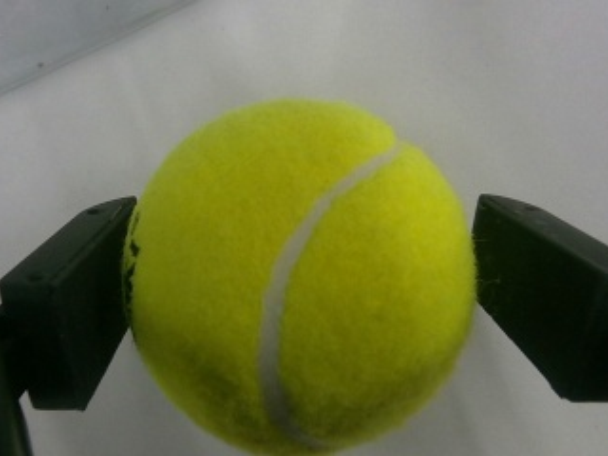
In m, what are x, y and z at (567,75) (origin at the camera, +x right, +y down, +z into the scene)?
(0.072, -0.042, 0.118)

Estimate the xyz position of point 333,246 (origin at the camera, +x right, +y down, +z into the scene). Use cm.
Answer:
(0.4, 0.3, 6.2)

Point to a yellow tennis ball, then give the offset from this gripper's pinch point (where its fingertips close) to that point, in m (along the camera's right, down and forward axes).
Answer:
(303, 285), offset (-0.001, 0.002, -0.051)

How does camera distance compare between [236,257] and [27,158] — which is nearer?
[236,257]

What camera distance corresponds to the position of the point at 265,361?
0.06 meters

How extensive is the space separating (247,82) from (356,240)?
0.239 feet

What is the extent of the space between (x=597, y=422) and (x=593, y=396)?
0.201 ft

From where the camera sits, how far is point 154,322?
66 millimetres

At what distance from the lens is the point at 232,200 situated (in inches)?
2.56

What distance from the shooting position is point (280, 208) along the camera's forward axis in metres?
0.06

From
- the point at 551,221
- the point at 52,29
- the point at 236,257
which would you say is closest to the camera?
the point at 236,257

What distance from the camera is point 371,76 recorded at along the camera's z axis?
117 mm

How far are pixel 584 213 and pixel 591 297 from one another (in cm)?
5.9

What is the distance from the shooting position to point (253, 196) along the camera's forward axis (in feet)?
0.21

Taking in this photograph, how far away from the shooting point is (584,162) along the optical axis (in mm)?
119

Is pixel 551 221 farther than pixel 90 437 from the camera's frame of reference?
No

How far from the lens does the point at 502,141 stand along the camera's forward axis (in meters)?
0.12

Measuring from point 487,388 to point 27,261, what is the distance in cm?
11.9
